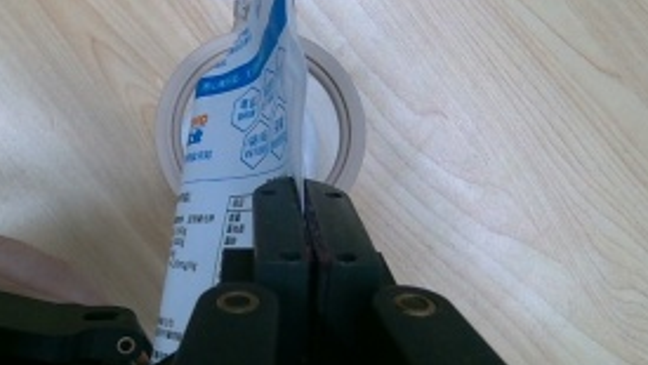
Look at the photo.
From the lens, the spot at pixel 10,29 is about 10.2 inches away.
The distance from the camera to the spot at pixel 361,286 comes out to 3.3 inches.
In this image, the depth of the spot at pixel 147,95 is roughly 10.7 inches.
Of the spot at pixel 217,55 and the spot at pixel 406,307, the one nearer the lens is the spot at pixel 406,307.
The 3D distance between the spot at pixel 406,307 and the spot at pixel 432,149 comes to 9.2 inches.
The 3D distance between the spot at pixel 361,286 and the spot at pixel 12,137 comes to 9.9 inches.
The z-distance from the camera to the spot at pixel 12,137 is 10.2 inches.
